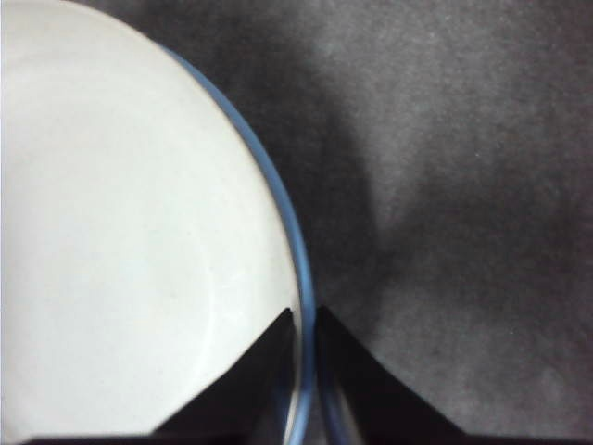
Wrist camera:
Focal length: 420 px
Operator: Is pixel column 136, row 324 at a shallower depth than pixel column 207, row 419?
Robot: no
Operator: How far into the scene is pixel column 402, row 410, counting from the camera? Round it.
Robot: 7 cm
Operator: Where along the depth axis is pixel column 455, row 385, counting from the camera? Round it.
Robot: 13 cm
Operator: need distance pixel column 136, row 324 to pixel column 75, row 371
Round it.
Robot: 4 cm
